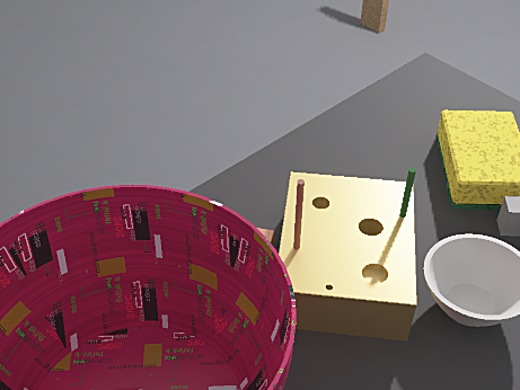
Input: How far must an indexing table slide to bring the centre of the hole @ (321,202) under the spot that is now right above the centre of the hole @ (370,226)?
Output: approx. 4.4 cm
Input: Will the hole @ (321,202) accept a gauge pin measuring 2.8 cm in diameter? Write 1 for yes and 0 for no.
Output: 0
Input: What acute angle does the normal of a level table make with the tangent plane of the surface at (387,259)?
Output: approx. 89 degrees
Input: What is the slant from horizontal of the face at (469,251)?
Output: approx. 63 degrees
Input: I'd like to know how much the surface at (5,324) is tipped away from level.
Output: approx. 76 degrees
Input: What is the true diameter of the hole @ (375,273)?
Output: approx. 1.9 cm
